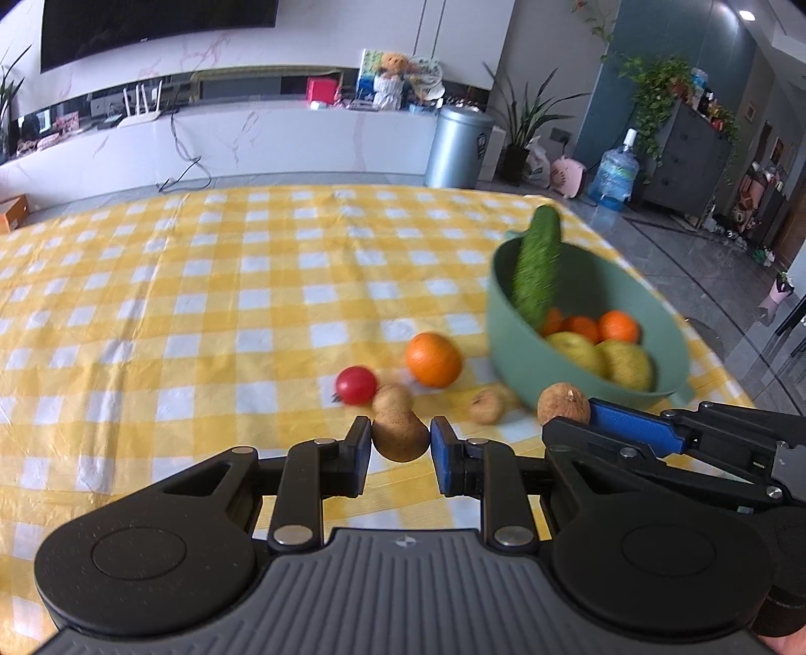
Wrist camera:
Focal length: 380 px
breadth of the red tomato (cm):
3.1
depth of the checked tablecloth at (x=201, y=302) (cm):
31.1
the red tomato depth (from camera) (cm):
25.6
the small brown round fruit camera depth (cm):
13.7
